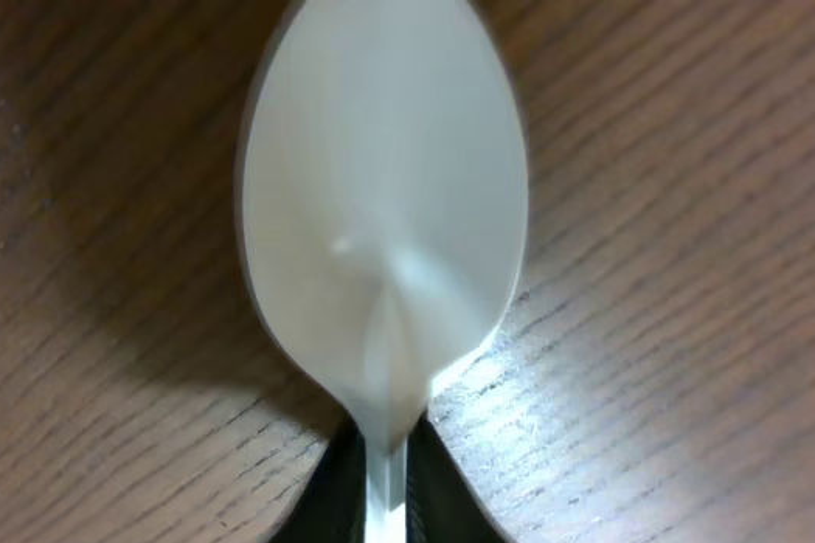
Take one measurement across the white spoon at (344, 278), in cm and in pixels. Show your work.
Physical span ~ 4.3 cm
Edge pixels: (249, 278), (516, 278)
Span in the image = 516 - 249 = 267 px
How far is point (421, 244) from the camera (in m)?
0.078
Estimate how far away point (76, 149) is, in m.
0.071
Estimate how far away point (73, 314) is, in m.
0.082
